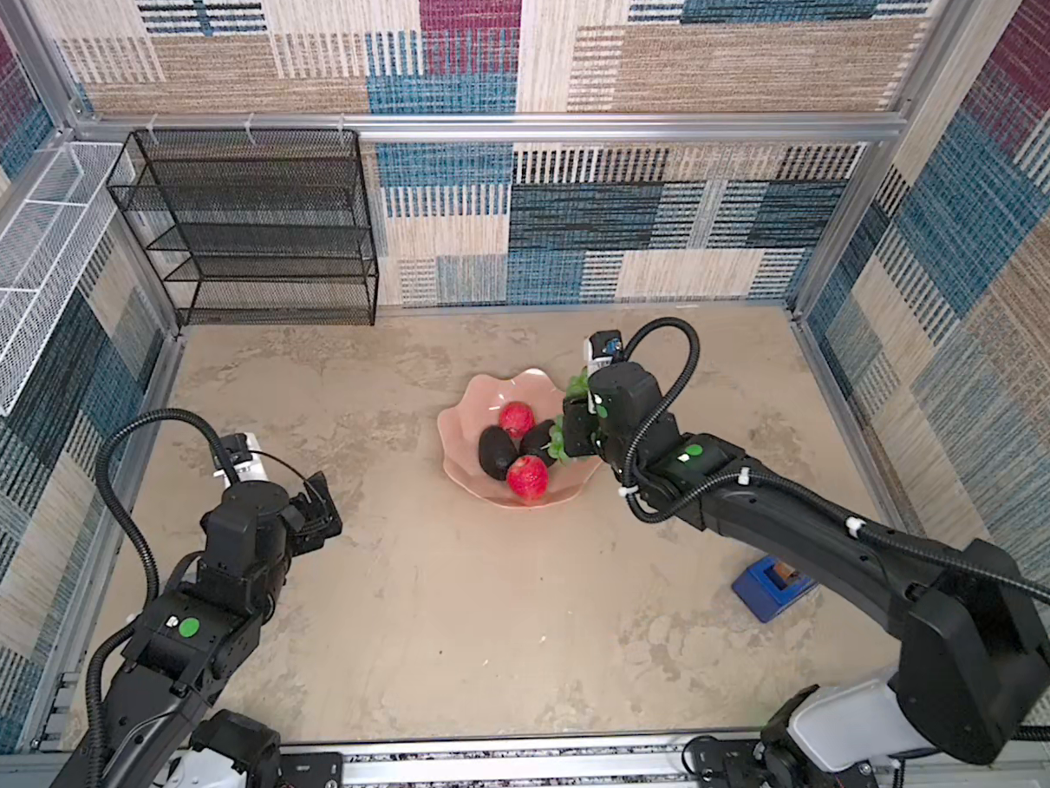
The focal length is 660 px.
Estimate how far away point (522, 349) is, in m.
1.185
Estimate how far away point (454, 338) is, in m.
1.198
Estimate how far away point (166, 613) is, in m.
0.528
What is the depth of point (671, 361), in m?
1.162
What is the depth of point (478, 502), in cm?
92.6
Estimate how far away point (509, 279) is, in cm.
123.1
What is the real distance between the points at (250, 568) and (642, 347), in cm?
45.5
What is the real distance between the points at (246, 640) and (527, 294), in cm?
86.6
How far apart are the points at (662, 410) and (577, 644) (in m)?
0.390
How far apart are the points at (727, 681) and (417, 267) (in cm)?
80.9
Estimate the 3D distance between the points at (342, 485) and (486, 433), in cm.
23.6
